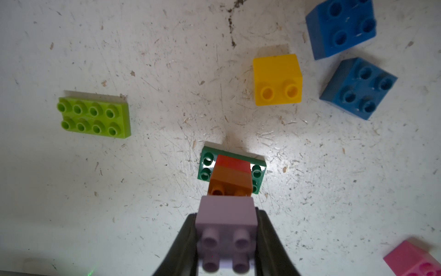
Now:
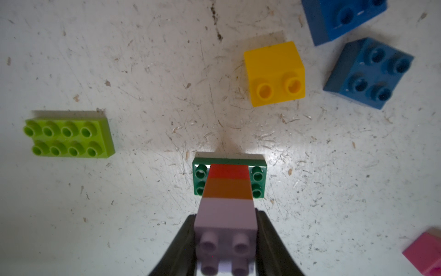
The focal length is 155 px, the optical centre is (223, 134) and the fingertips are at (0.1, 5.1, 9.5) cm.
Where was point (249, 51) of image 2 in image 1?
[258, 58]
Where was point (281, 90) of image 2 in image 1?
[281, 94]
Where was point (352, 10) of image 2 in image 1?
[346, 34]
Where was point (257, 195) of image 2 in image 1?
[254, 190]
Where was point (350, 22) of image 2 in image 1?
[344, 44]
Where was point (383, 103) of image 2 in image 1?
[369, 115]
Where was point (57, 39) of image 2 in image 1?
[95, 32]
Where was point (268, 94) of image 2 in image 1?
[270, 96]
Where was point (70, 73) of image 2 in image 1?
[102, 61]
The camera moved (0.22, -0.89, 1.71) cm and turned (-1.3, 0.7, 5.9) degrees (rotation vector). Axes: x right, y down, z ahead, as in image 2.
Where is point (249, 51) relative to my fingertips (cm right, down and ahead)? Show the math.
In image 1: (258, 58)
Lens distortion: small
With the camera's turn undone = (258, 58) rotated by (1.3, -0.7, -5.9) degrees = (248, 51)
Parallax in x = 248 − 249 = -1 px, too small to triangulate
Estimated depth ≈ 10.3 cm
Right of the camera ≈ 1.7 cm
Down from the camera ≈ -5.2 cm
From the fingertips = (right, down, depth) − fingertips = (1.7, -5.2, 10.3) − (0.1, 5.1, 9.5) = (1.6, -10.3, 0.8) cm
Is that point where the fingertips would close? no
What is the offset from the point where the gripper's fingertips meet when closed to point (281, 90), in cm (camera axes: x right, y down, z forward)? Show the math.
In image 1: (281, 94)
Lens distortion: small
With the camera's turn undone = (281, 94) rotated by (1.3, -0.7, -5.9) degrees = (275, 85)
Parallax in x = 275 − 281 = -6 px, too small to triangulate
Estimated depth ≈ 9.5 cm
Right of the camera ≈ 3.5 cm
Down from the camera ≈ -2.5 cm
From the fingertips = (right, down, depth) − fingertips = (3.5, -2.5, 9.5) − (0.1, 5.1, 9.5) = (3.4, -7.6, 0.0) cm
Is that point where the fingertips would close? no
